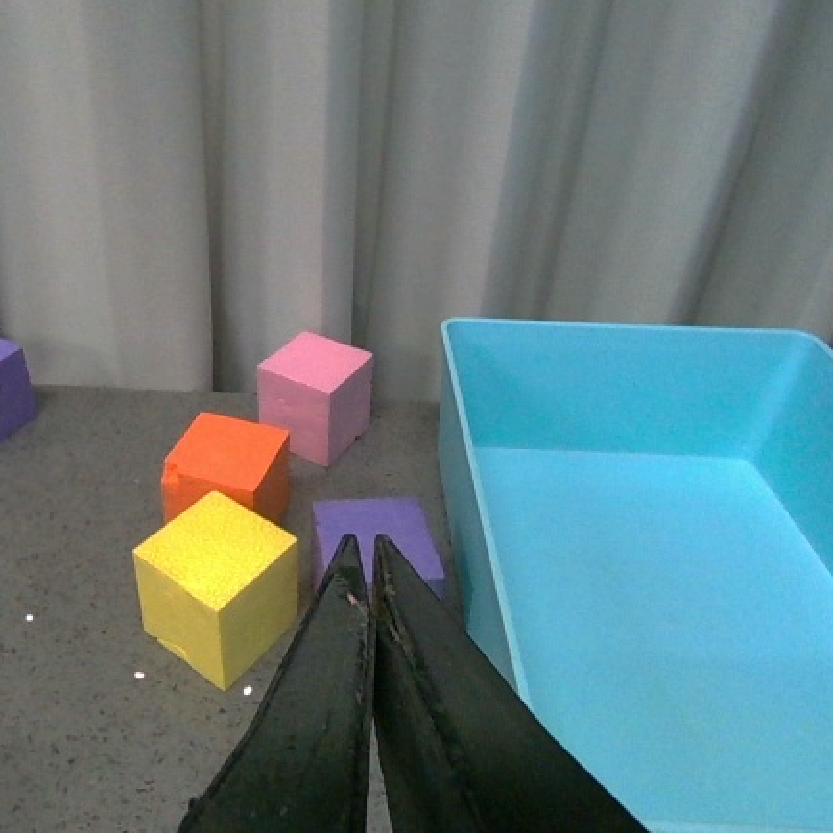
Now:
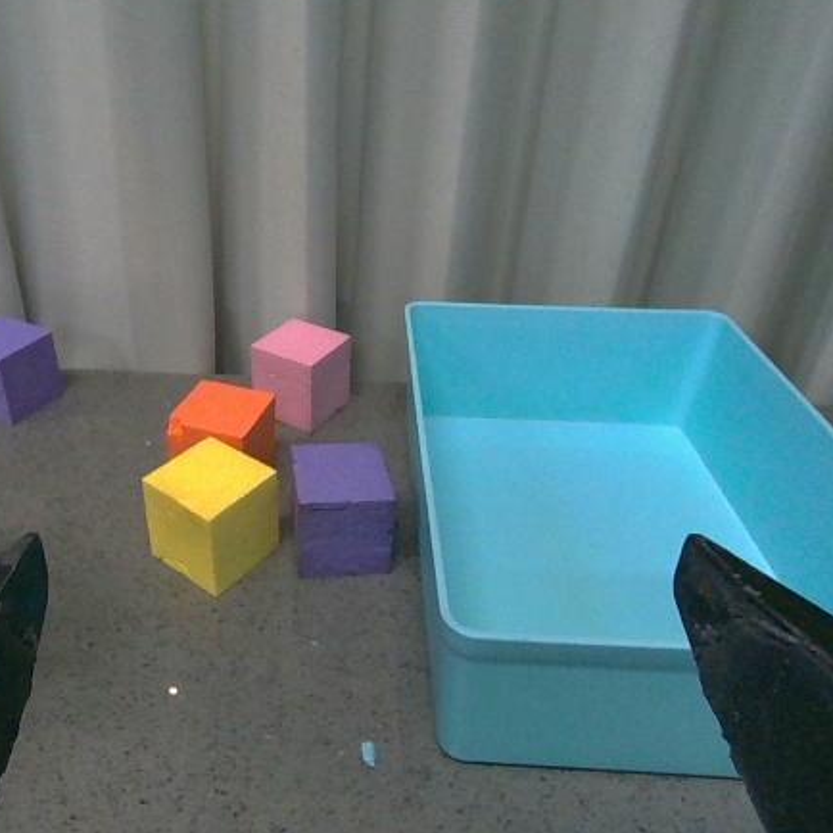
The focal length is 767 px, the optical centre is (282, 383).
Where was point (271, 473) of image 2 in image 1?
[291, 541]
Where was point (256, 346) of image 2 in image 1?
[263, 367]
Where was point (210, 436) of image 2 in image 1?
[214, 490]
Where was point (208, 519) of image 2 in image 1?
[216, 608]
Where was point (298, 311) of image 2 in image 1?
[310, 323]
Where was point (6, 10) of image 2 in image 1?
out of view
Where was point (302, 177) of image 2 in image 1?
[318, 168]
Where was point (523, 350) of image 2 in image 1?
[574, 372]
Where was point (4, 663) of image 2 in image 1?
on the gripper
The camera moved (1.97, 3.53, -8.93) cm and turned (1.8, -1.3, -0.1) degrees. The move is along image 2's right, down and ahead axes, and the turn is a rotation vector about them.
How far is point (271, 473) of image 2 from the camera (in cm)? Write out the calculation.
Match in image 1: (291, 541)
Lens distortion: small
Corrected for the turn = (291, 541) rotated by (-1.8, 1.3, 0.1) degrees = (308, 566)
Disparity in y = 566 - 473 = 93 px
Pixels from centre = 566 - 383 = 183 px
Depth = (focal length * move down - pixels from centre * move ahead) / disparity = (767 * 3.53 - 183 * (-8.93)) / 93 = (2707.51 - (-1634.19)) / 93 = 4341.7 / 93 = 46.7 cm
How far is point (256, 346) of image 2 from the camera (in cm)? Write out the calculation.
Match in image 1: (263, 367)
Lens distortion: small
Corrected for the turn = (263, 367) rotated by (-1.8, 1.3, 0.1) degrees = (280, 391)
Disparity in y = 391 - 346 = 45 px
Pixels from centre = 391 - 383 = 8 px
Depth = (focal length * move down - pixels from centre * move ahead) / disparity = (767 * 3.53 - 8 * (-8.93)) / 45 = (2707.51 - (-71.44)) / 45 = 2778.95 / 45 = 61.8 cm
